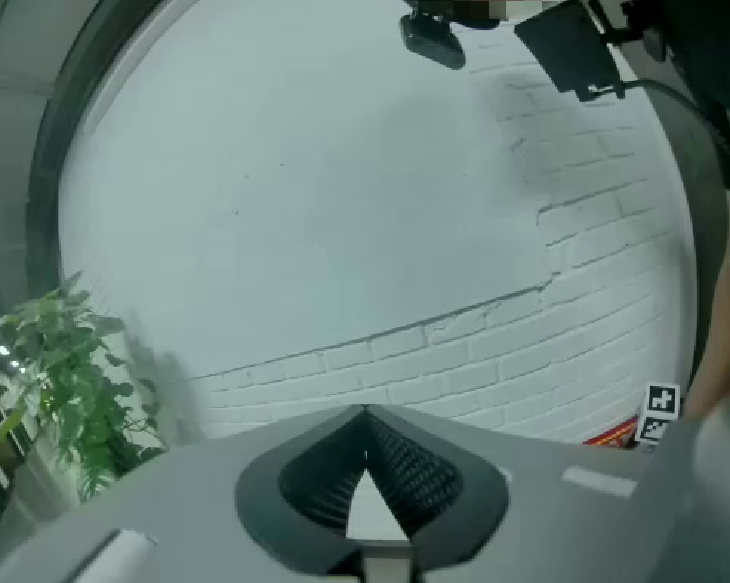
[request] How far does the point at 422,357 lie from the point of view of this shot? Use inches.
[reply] 16.0 inches
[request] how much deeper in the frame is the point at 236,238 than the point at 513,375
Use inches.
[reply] 3.2 inches
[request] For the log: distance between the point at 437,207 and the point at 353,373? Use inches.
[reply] 14.1 inches
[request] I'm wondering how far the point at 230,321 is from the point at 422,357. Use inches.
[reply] 17.8 inches
